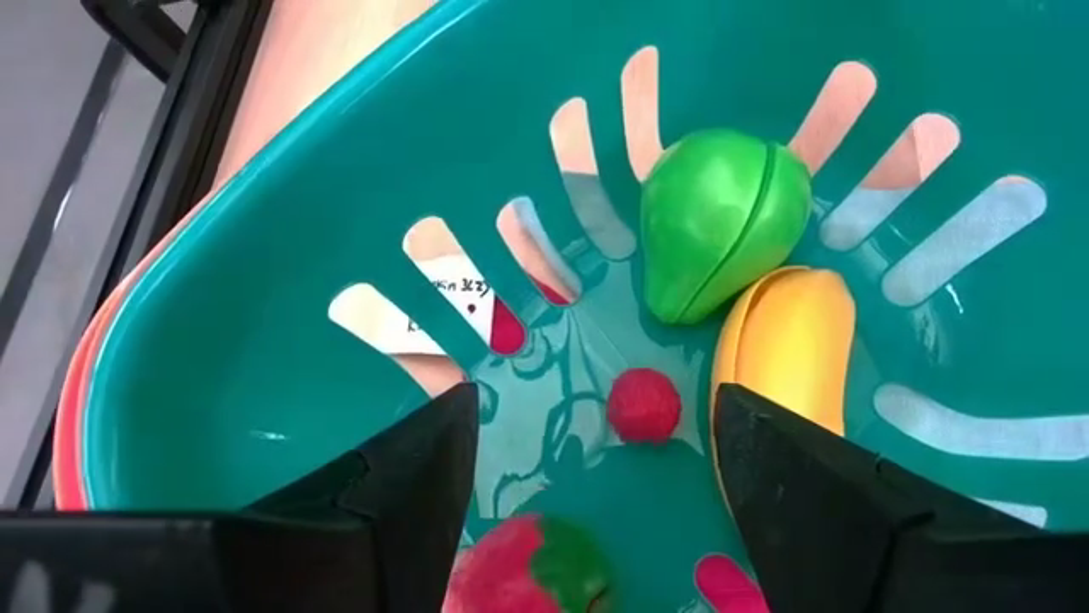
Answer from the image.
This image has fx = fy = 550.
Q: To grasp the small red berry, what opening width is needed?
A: 2.3 cm
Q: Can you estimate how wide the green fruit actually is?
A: 4.9 cm
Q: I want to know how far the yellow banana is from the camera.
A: 14.8 cm
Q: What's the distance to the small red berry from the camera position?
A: 17.4 cm
